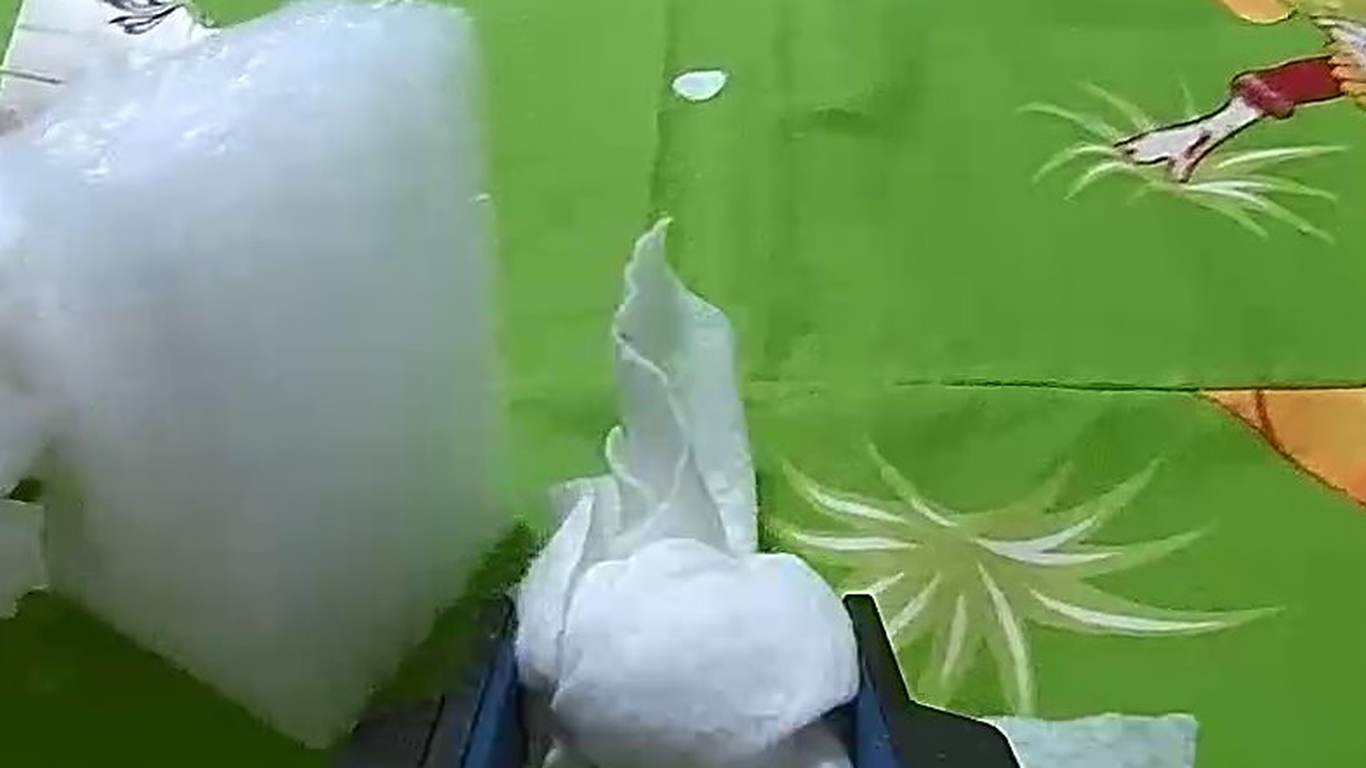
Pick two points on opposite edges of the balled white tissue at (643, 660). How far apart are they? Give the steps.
Real span ≈ 3.4 cm
Endpoints: (522, 678), (852, 631)
Apparent span = √((852 − 522)² + (678 − 631)²) = 333 px
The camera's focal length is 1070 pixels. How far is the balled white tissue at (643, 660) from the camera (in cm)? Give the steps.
Depth = focal length × real span ÷ apparent span = 1070 × 3.4 ÷ 333 = 10.9 cm
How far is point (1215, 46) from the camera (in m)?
0.237
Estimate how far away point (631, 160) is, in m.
0.217
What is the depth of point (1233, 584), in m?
0.140
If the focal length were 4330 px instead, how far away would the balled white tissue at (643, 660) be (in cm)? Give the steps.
Depth = focal length × real span ÷ apparent span = 4330 × 3.4 ÷ 333 = 44.2 cm
